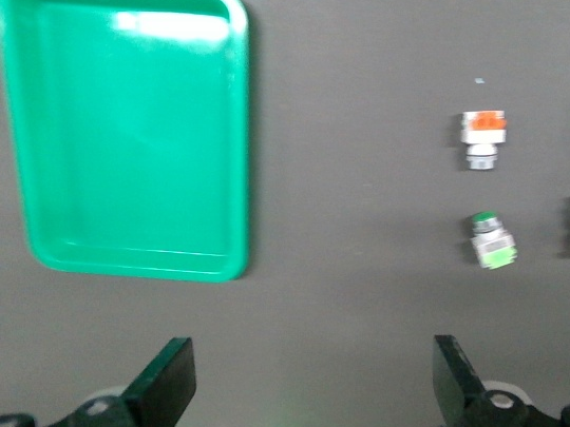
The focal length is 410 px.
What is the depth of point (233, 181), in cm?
46.6
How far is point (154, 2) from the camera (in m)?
0.434
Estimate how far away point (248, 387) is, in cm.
57.0
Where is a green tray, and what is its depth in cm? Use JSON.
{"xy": [128, 70], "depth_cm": 46.3}
